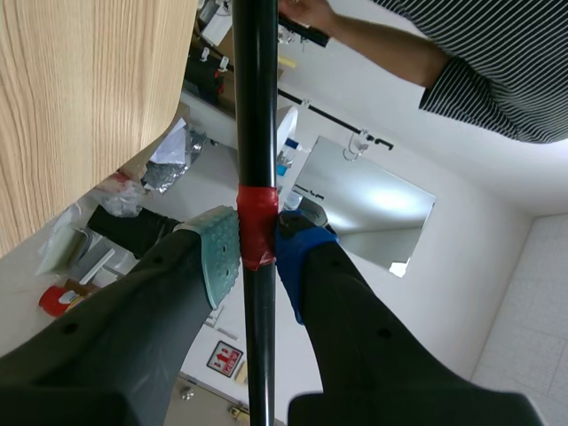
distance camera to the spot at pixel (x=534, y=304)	2.04m
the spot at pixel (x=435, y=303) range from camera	2.29m
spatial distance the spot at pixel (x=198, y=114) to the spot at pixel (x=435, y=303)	1.93m
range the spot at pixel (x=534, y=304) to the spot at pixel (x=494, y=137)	1.05m
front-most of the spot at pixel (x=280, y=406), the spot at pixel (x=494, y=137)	the spot at pixel (x=494, y=137)
